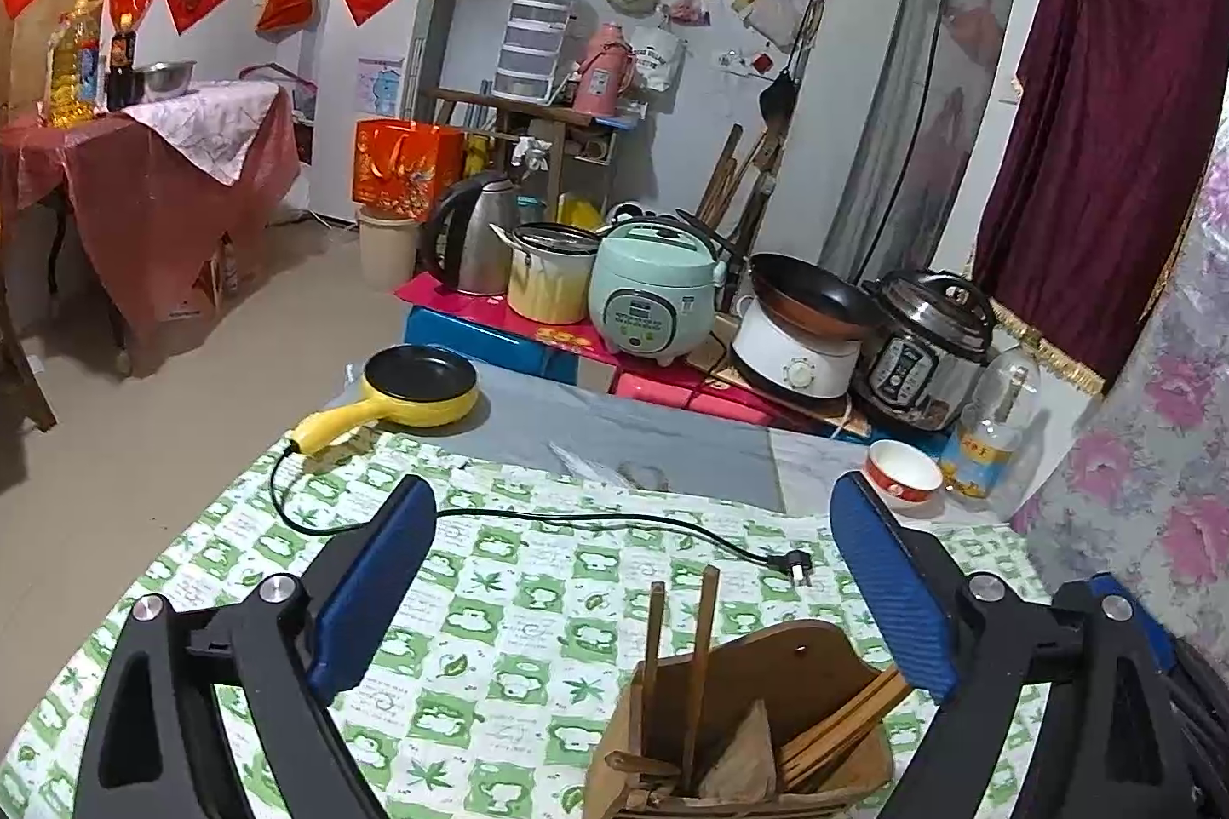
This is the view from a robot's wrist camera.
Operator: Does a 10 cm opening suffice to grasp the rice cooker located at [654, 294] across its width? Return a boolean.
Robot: false
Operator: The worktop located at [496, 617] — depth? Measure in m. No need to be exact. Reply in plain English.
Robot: The worktop located at [496, 617] is at a depth of 0.37 m.
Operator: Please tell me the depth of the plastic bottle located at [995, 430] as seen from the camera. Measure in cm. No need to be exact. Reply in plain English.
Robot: The distance from the camera to the plastic bottle located at [995, 430] is 64 cm.
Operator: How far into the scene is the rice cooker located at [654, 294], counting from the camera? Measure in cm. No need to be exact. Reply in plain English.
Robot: Seen from the camera, the rice cooker located at [654, 294] lies at a depth of 80 cm.
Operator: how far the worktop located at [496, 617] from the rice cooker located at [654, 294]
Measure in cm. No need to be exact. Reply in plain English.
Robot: The Euclidean distance from the worktop located at [496, 617] to the rice cooker located at [654, 294] measures 54 cm.
